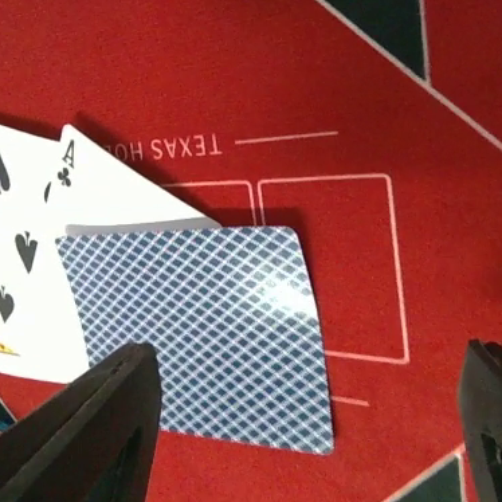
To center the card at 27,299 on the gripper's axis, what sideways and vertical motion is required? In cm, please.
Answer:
Move the gripper 9.9 cm to the left and 4.3 cm down.
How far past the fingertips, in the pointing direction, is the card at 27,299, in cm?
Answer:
7.7 cm.
